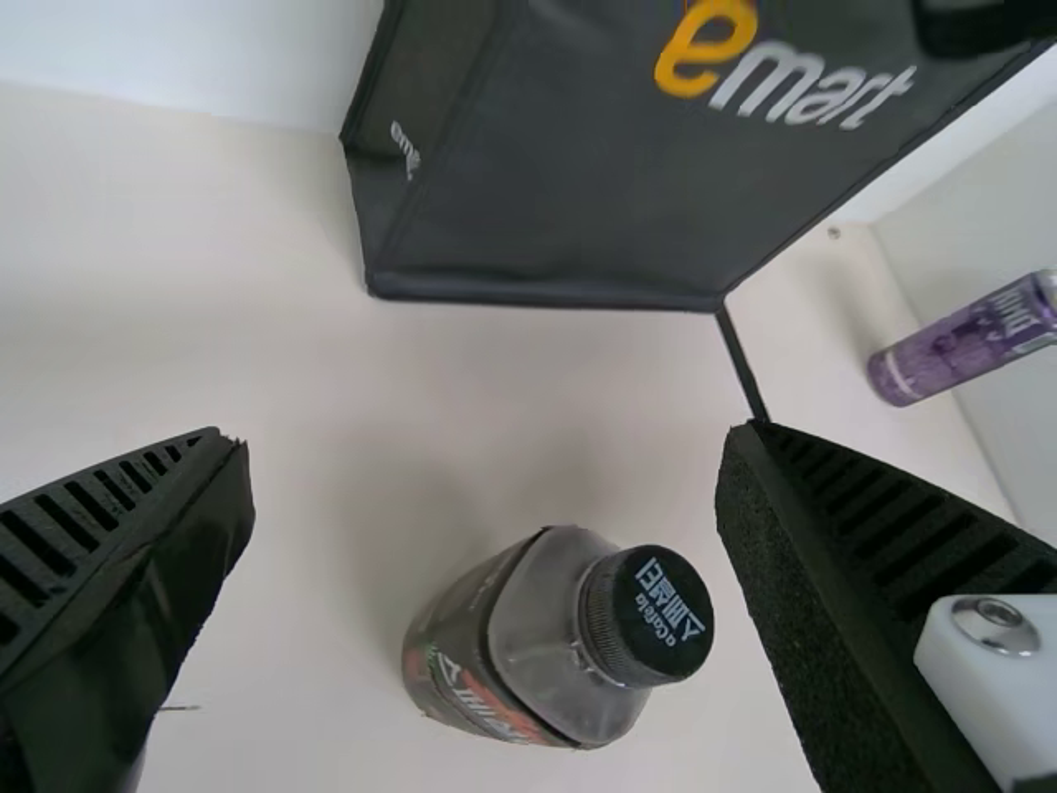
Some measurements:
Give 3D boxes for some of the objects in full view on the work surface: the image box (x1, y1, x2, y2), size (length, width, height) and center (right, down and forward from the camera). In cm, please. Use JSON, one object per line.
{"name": "plastic bottle", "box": [403, 525, 713, 748], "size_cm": [6.9, 4.8, 16.6], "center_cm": [-0.6, 9.5, 25.0]}

